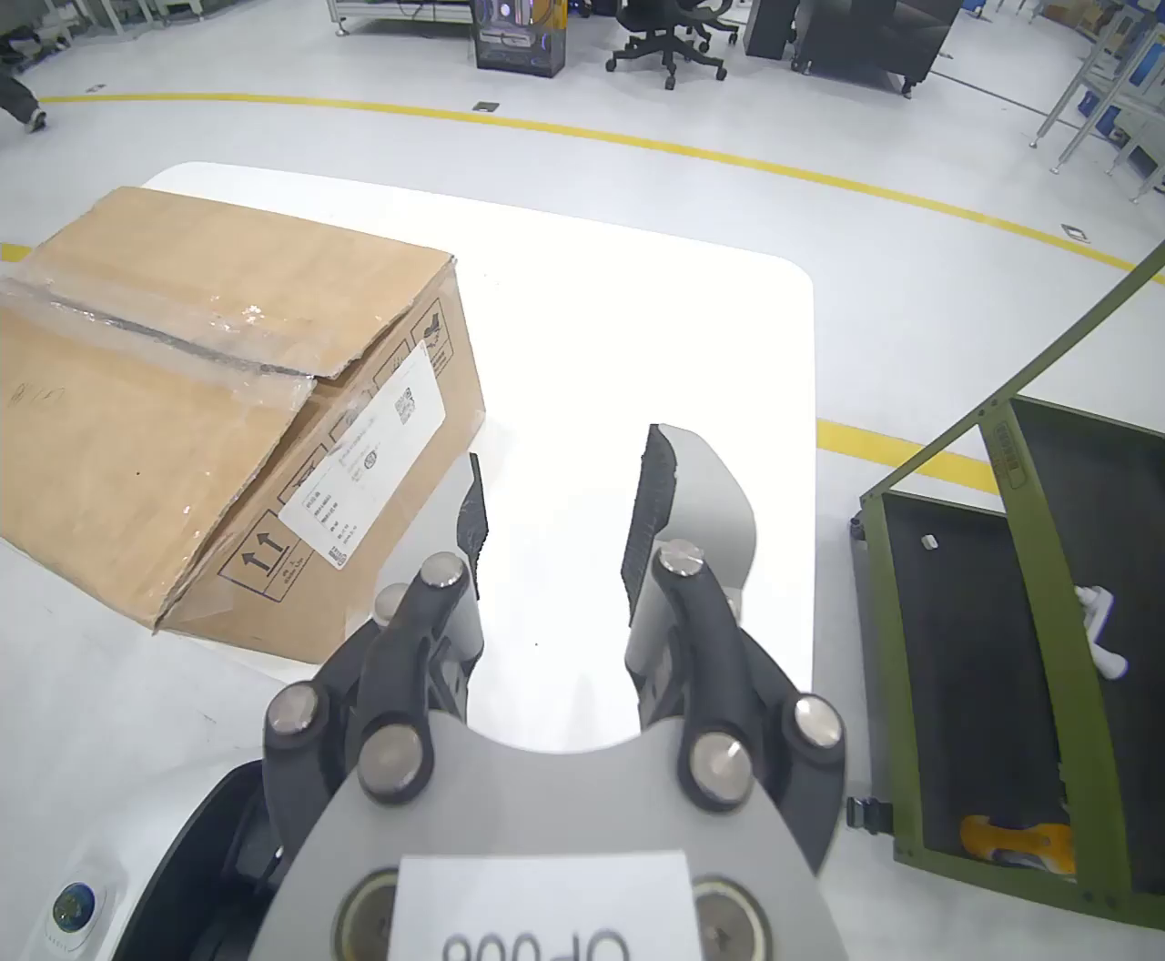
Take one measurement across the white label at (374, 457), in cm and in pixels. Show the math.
Real span ≈ 12.6 cm
Edge pixels: (307, 544), (435, 380)
Span in pixels = √((435 − 307)² + (544 − 380)²) = 208 px
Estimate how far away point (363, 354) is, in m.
0.230
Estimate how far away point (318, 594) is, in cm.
25.1
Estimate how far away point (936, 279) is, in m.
1.569
